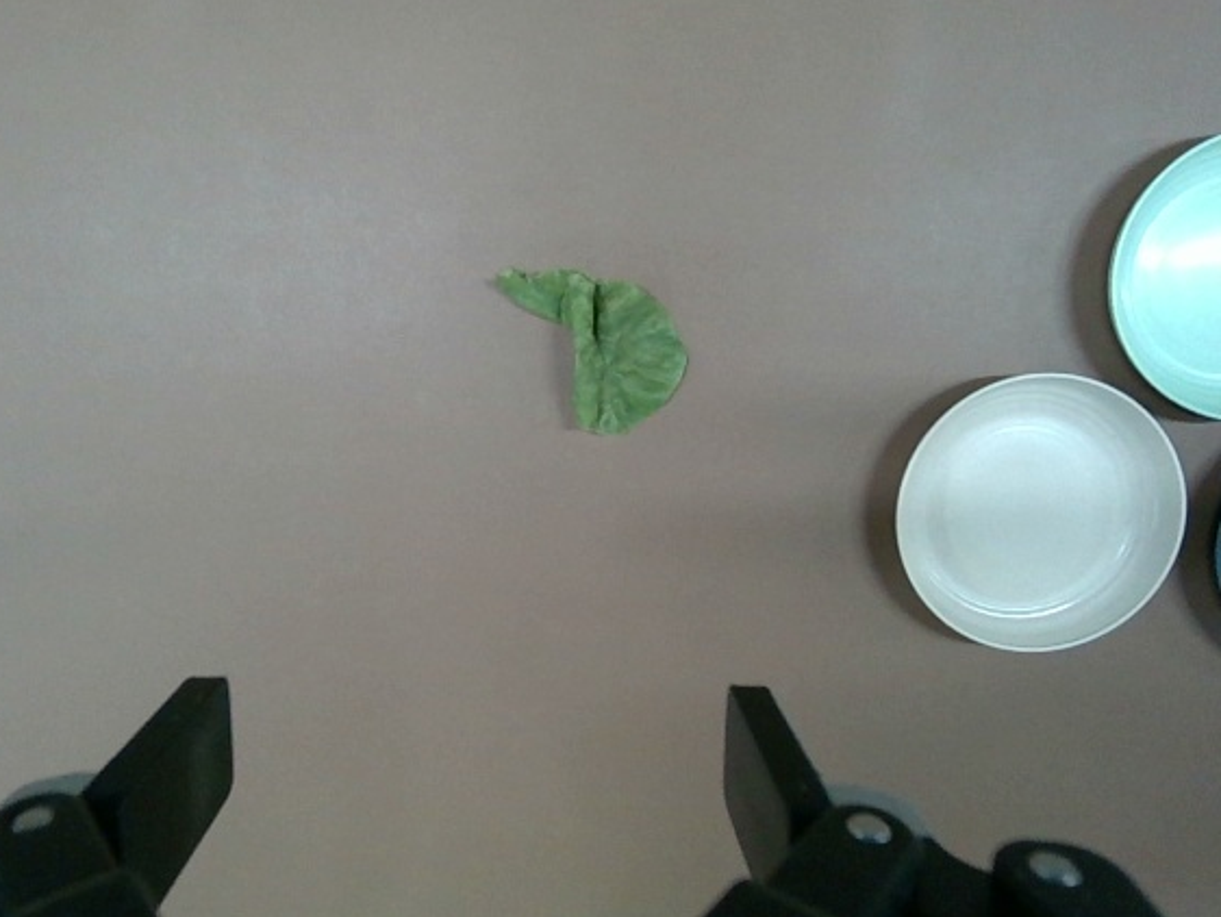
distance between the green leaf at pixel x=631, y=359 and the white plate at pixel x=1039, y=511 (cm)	31.3
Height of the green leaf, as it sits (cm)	1.6
